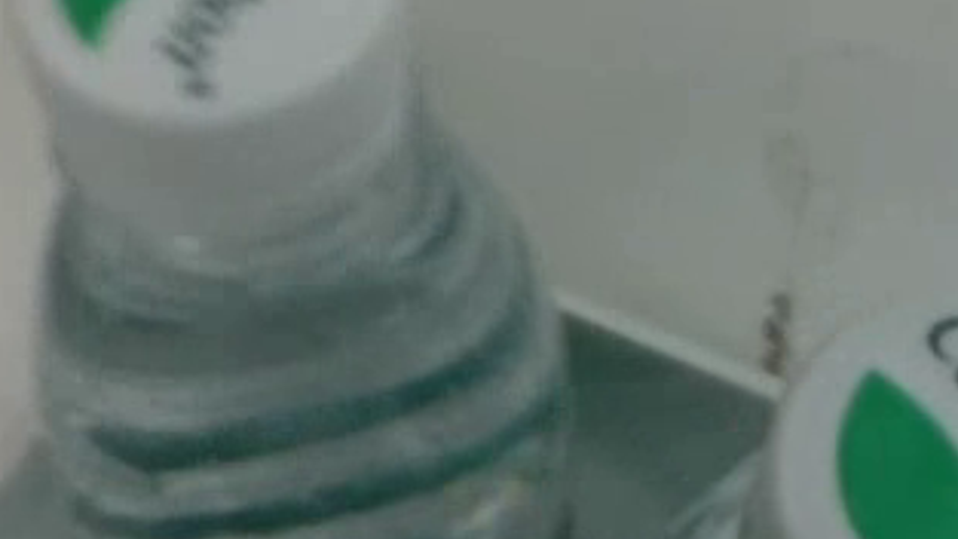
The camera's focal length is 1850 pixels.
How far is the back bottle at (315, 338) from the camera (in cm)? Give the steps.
Actual span ≈ 5.2 cm
Endpoints: (41, 356), (557, 323)
Apparent span = √((557 − 41)² + (356 − 323)²) = 517 px
Distance from the camera = focal length × actual span / apparent span = 1850 × 5.2 / 517 = 18.6 cm
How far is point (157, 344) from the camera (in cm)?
17.2
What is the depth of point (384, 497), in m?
0.187
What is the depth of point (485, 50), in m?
0.362
